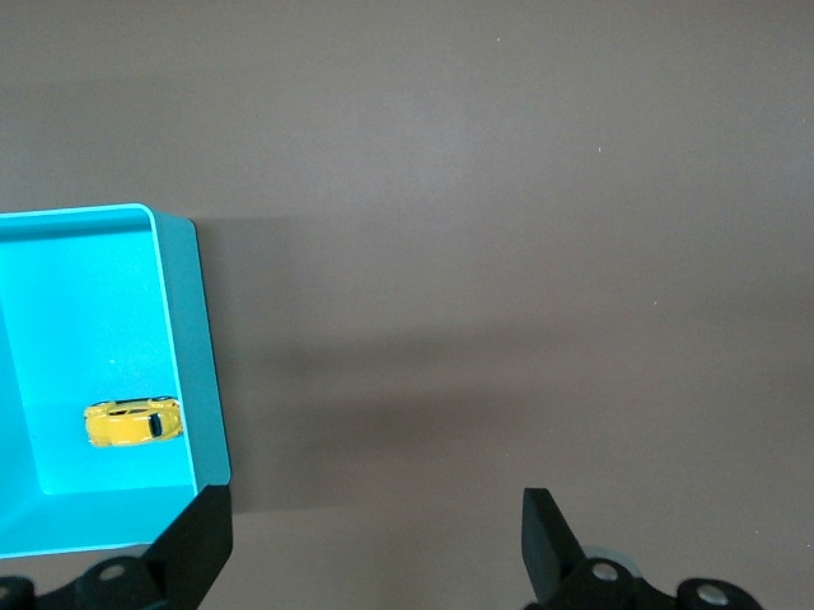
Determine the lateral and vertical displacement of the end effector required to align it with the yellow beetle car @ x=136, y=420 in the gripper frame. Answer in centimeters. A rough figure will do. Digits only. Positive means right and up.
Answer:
(-28, -8)
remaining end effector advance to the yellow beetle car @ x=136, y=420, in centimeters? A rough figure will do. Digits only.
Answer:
34
